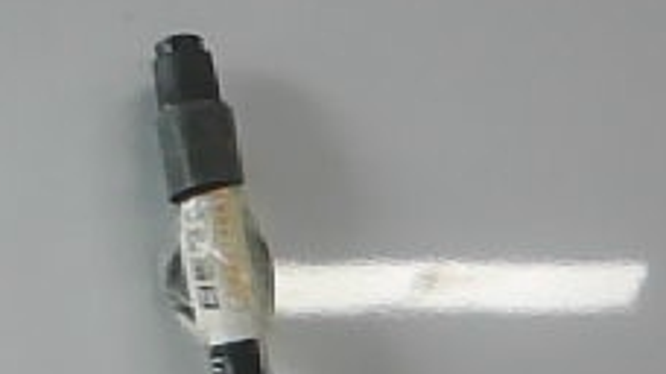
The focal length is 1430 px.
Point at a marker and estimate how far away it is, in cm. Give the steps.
Pixel: (220, 246)
Opposite edges: (193, 310), (270, 293)
Size in the image = √((270 - 193)² + (310 - 293)²) = 79 px
Physical size ≈ 2.1 cm
Depth = focal length × physical size / size in the image = 1430 × 2.1 / 79 = 38.0 cm
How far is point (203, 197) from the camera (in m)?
0.361
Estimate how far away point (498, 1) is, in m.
0.390
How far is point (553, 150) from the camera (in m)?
0.390
